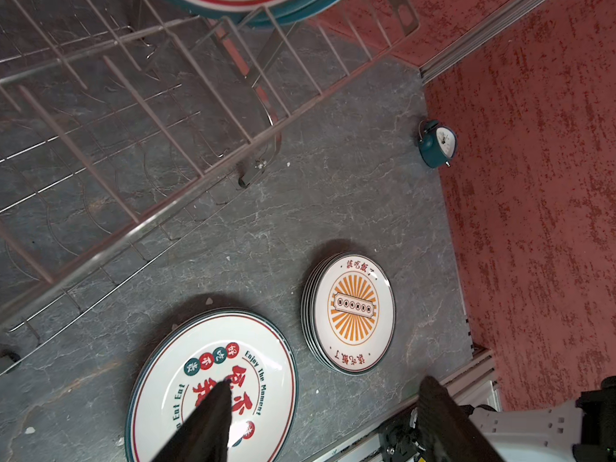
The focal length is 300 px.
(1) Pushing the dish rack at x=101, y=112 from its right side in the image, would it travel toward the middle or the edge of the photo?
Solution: the edge
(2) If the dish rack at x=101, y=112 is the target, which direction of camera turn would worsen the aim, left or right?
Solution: right
